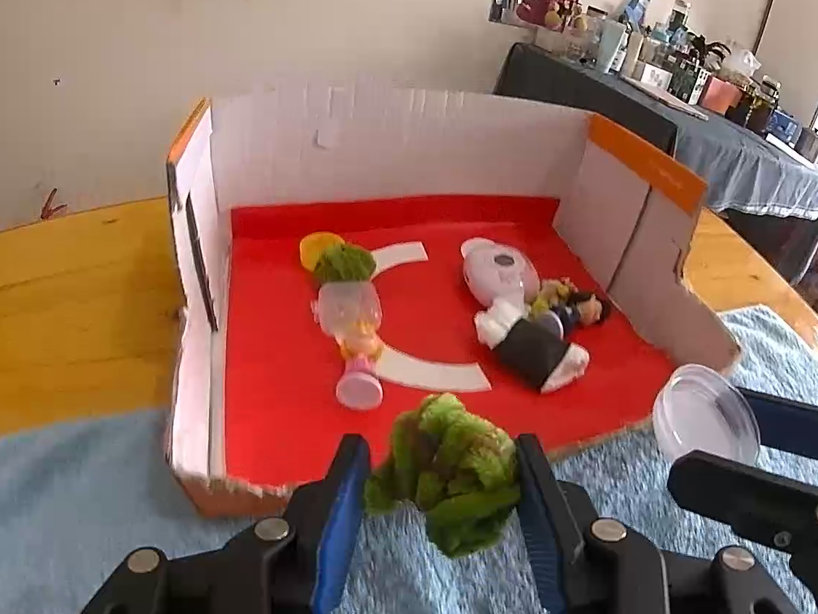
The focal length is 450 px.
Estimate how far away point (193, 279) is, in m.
0.202
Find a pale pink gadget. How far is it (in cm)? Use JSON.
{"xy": [501, 268], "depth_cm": 27.5}
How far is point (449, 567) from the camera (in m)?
0.165
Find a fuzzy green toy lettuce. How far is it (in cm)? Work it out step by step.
Location: (450, 476)
Edge pixels: (389, 443), (514, 510)
Size in pixels = √((514 - 389)² + (510 - 443)²) = 142 px
Real size ≈ 3.5 cm
Depth = focal length · real size / size in pixels = 450 · 3.5 / 142 = 11.1 cm
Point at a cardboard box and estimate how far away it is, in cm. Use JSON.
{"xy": [410, 133], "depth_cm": 28.5}
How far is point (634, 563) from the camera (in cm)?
6.6
